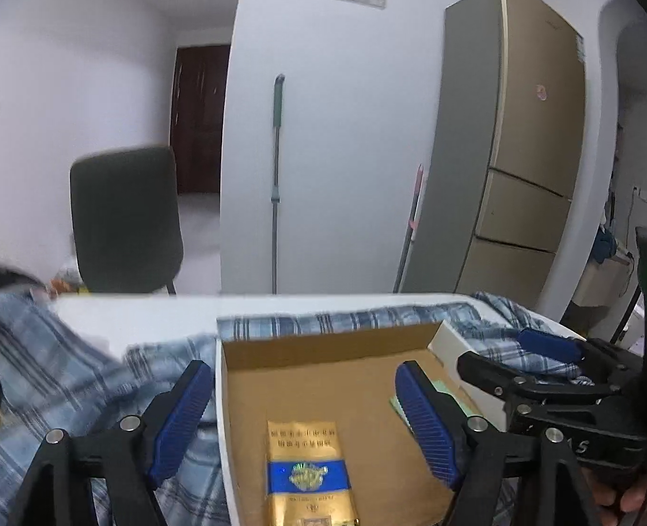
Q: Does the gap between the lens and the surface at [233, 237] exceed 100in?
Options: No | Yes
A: No
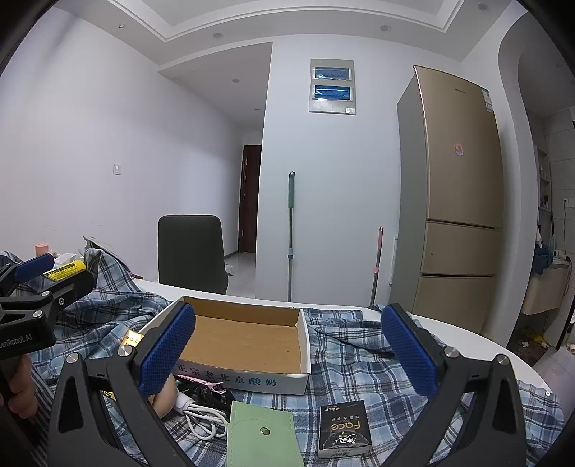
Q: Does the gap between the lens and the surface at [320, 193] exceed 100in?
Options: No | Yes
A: No
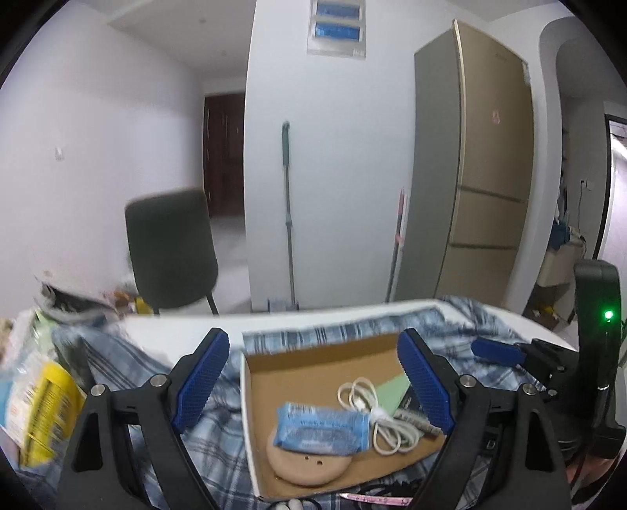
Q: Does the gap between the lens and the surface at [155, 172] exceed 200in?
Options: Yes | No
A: No
